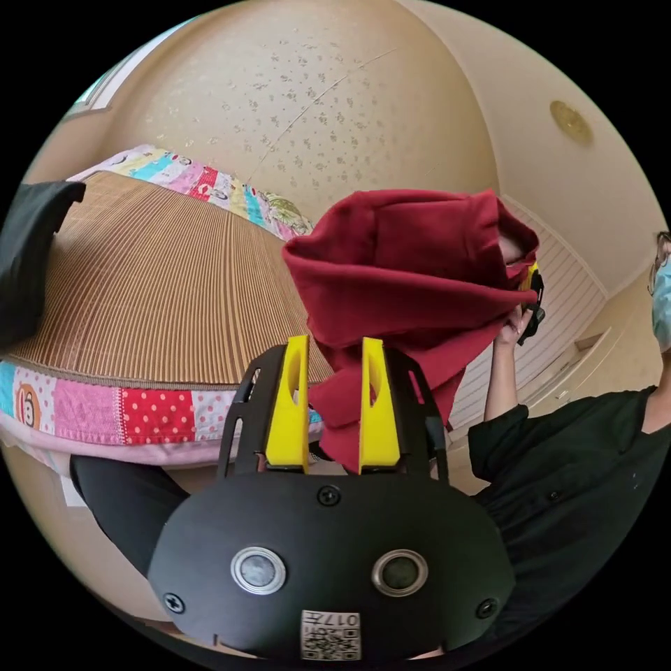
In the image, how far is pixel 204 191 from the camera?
73.5 cm

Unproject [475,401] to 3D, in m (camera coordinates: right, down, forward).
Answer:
(1.992, 0.861, 2.393)

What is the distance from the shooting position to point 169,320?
310 millimetres

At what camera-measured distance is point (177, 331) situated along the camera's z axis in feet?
1.025

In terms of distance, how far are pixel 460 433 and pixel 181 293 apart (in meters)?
3.280

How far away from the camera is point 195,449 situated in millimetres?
260

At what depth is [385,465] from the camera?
0.198ft

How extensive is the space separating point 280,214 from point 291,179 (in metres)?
0.493

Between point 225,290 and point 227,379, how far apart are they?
0.274 meters

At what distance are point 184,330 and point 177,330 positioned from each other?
1.5 cm

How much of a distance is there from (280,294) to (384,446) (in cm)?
66.4

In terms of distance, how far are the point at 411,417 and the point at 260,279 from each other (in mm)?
676

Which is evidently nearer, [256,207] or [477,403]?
[256,207]

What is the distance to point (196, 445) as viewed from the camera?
26.3 cm

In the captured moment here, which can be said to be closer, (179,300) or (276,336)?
(179,300)

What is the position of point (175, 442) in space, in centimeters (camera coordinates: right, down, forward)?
(-26.4, 16.1, 22.9)

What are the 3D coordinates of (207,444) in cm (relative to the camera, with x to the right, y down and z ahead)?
(-23.4, 18.2, 27.9)

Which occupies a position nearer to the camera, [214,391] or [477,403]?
[214,391]

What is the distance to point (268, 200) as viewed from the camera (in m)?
1.317

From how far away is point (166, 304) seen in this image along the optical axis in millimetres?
320

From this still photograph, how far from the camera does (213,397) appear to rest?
301mm

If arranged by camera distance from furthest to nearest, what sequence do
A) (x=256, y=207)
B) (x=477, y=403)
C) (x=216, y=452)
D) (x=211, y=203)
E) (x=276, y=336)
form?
(x=477, y=403), (x=256, y=207), (x=211, y=203), (x=276, y=336), (x=216, y=452)

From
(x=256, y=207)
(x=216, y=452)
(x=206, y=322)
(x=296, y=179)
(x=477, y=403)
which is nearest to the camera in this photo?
(x=216, y=452)
